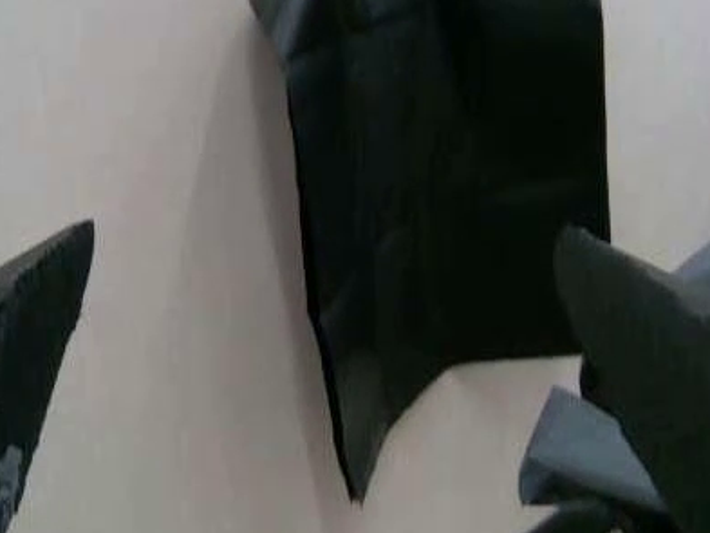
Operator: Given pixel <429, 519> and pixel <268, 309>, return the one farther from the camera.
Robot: The farther one is pixel <429, 519>.
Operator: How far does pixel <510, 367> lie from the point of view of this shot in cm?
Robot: The depth is 58.1 cm.
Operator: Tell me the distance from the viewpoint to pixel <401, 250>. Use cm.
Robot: Pixel <401, 250> sits about 45.3 cm away.
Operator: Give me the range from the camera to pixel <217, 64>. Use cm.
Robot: About 39.8 cm from the camera.
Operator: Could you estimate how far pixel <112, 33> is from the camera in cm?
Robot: It's about 35.9 cm away.
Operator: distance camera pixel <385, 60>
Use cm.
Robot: About 43.1 cm.
